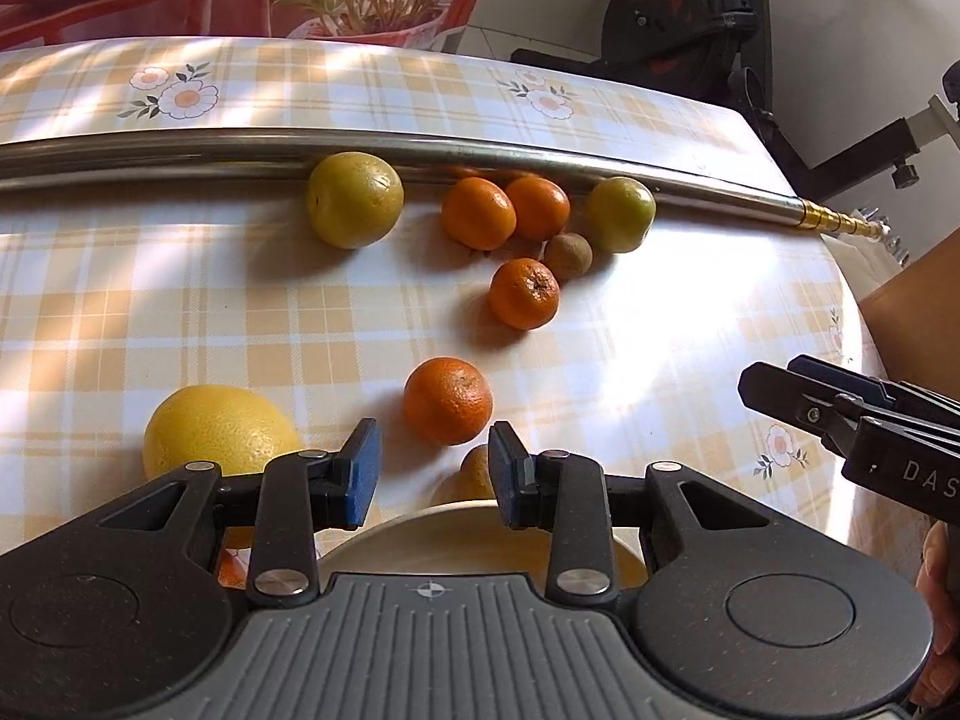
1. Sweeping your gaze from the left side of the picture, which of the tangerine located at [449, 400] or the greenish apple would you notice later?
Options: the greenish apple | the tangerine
the greenish apple
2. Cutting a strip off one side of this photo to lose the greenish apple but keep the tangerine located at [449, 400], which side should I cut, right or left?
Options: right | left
right
